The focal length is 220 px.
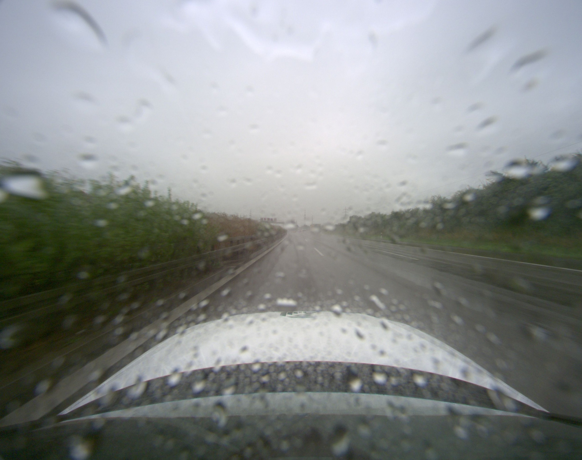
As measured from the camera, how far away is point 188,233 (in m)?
6.50

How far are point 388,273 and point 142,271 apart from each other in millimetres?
7085

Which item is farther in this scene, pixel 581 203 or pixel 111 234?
pixel 581 203

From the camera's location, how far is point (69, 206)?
287 cm

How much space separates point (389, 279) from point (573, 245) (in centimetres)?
1598

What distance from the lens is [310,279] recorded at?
6.74m

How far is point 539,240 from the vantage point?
1551 cm

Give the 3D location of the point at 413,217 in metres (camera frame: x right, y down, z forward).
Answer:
(20.58, -1.90, 37.92)

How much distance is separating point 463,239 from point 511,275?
18655 millimetres

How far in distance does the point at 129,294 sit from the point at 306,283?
4.06 metres

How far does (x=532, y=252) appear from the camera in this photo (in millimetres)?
12879

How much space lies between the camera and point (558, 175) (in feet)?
52.6

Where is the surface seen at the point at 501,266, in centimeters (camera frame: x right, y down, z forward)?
(820, 149, 866)

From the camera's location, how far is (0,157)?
2.52m

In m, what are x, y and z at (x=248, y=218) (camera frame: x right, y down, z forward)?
(-3.49, -0.73, 16.22)

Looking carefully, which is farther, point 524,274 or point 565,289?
point 524,274

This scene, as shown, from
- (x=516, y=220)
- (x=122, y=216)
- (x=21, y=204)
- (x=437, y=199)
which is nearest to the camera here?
(x=21, y=204)

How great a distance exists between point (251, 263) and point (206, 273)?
121 inches

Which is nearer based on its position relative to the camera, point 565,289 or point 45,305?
point 45,305

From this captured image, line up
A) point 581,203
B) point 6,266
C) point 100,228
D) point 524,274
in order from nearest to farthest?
point 6,266 → point 100,228 → point 524,274 → point 581,203

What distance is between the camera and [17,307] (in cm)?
250

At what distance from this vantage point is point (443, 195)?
1188 inches

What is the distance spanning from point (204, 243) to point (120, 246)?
3992mm
